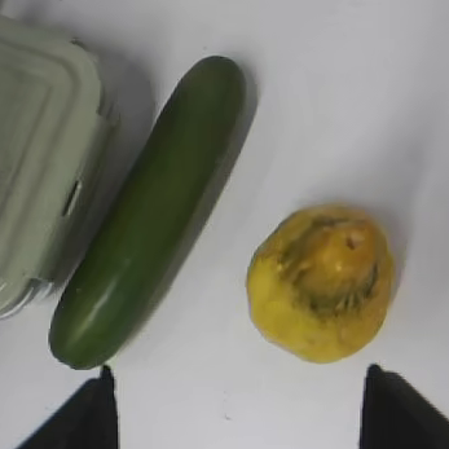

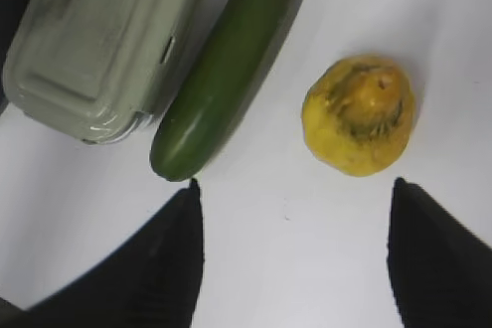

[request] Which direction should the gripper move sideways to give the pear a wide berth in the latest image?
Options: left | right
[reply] left
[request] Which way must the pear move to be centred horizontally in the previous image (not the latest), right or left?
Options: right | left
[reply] left
